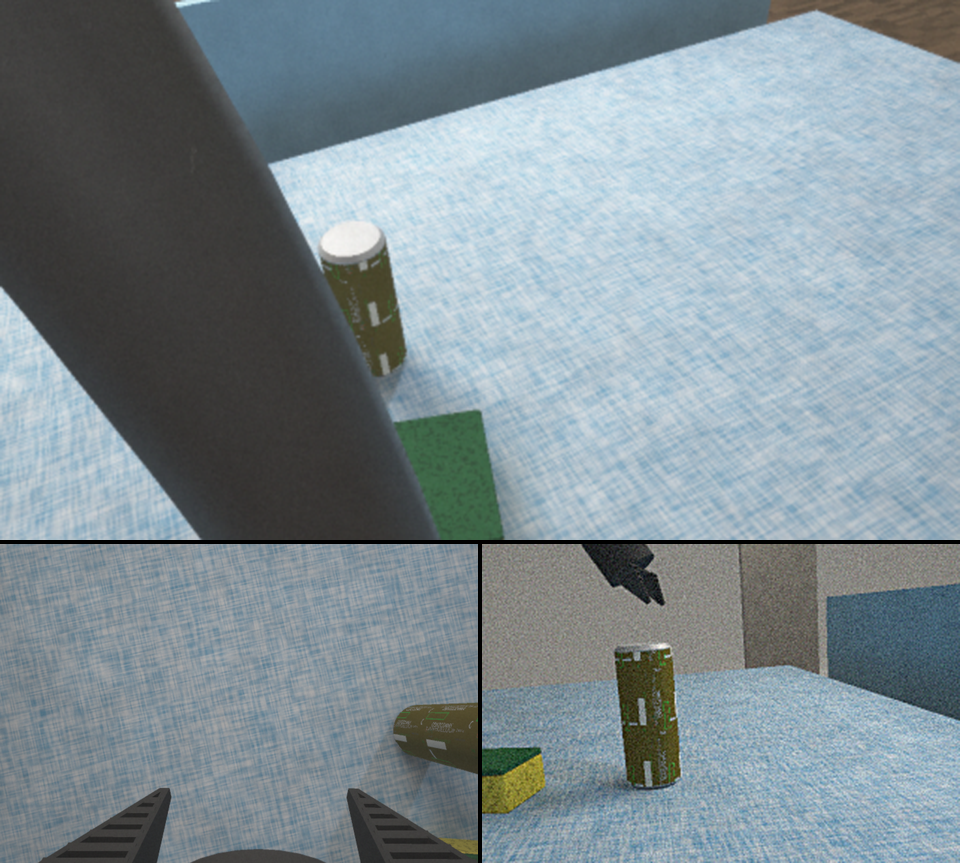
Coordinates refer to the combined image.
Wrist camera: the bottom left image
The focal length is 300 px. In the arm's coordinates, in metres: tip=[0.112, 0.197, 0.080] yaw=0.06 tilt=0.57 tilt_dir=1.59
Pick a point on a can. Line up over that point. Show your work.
Can: pixel (475, 738)
Spot straight below the gripper: (255, 747)
Error right in the image ≈ 0.140 m
Error up in the image ≈ 0.020 m
Image right, in the arm's axes = (cos(yaw), sin(yaw)) = (cos(0.06), sin(0.06)) = (0.998, 0.060)
Image up, in the arm's axes = (-sin(yaw), cos(yaw)) = (-0.060, 0.998)
Move = error right × image right + error up × image up = 0.140 × (0.998, 0.060) + 0.020 × (-0.060, 0.998) = (0.139, 0.028) m
Target = tip + move = (0.112, 0.197) + (0.139, 0.028) = (0.251, 0.225) m
Length of the move = √(0.139² + 0.028²) = 0.142 m
Lined up before moving (within 0.02 m)? 0.142 ≥ 0.02, so no
